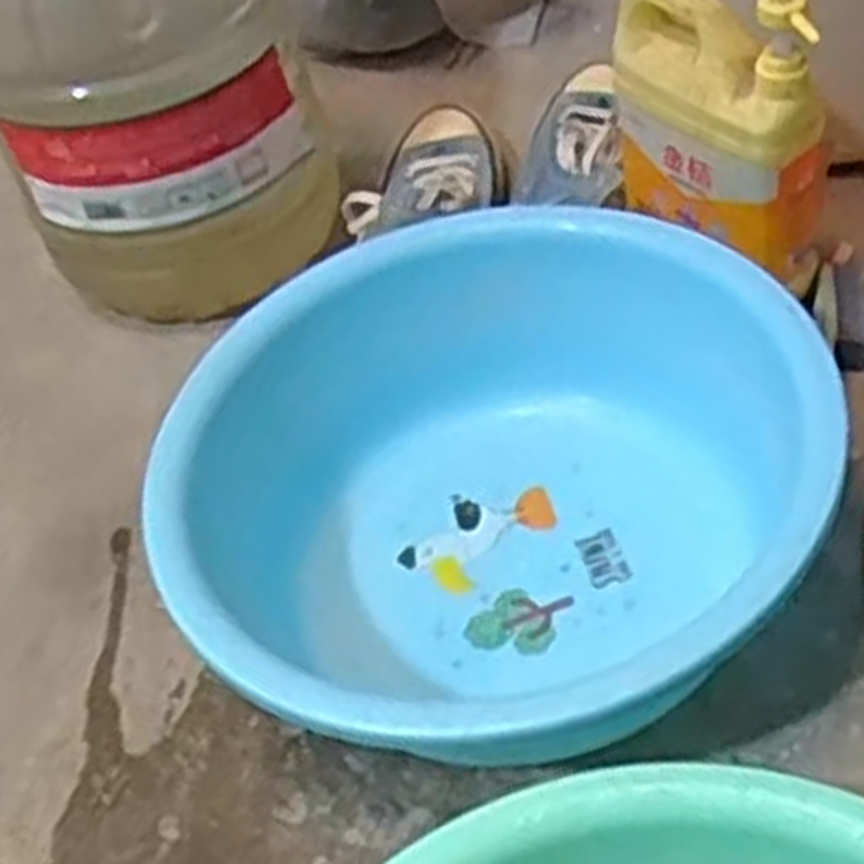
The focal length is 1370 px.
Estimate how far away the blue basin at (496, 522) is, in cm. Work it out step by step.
Edges: (142, 485), (846, 485)
Physical size: about 39.3 cm
Apparent size = 846 - 142 = 704 px
Distance from the camera = focal length * physical size / apparent size = 1370 * 39.3 / 704 = 76.5 cm
